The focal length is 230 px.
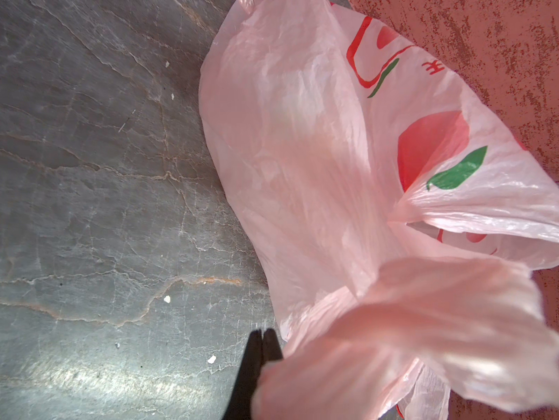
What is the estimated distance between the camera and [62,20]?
6.74 inches

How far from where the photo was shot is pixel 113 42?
7.64 inches

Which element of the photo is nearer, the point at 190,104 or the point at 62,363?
the point at 62,363

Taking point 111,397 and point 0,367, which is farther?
point 111,397

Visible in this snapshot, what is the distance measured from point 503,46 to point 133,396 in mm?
755

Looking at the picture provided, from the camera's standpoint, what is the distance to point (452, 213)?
0.430 feet

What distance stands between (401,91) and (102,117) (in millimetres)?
230

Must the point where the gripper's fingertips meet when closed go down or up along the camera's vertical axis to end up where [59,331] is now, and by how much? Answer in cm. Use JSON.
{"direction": "down", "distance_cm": 3.4}

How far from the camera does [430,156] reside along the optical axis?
0.456ft

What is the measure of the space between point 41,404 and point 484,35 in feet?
2.523

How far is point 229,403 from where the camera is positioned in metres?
0.061

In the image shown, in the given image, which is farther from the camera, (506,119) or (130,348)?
(506,119)

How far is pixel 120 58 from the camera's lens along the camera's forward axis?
0.197 metres

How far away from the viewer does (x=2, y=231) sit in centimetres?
14.6

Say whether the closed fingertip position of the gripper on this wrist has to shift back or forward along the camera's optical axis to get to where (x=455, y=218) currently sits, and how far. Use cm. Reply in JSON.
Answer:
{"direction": "forward", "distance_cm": 3.8}

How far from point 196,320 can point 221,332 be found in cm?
3.3

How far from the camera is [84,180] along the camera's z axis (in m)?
0.177

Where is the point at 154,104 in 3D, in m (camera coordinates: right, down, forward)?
(-0.119, -0.093, 0.215)

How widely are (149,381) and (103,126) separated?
21.0cm

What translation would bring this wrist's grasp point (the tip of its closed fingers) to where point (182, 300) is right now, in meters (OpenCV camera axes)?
(-0.087, 0.032, 0.131)

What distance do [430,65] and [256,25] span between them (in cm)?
12.9

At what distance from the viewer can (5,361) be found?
144mm

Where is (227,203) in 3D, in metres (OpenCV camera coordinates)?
(-0.059, -0.007, 0.263)

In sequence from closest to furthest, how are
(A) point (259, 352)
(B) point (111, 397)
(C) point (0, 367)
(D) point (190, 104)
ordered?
1. (A) point (259, 352)
2. (C) point (0, 367)
3. (B) point (111, 397)
4. (D) point (190, 104)

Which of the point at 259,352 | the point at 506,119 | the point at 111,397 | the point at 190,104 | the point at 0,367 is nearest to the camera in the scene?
the point at 259,352

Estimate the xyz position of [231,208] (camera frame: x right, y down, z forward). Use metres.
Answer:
(-0.056, -0.002, 0.266)

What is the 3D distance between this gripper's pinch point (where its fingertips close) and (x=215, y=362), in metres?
0.190
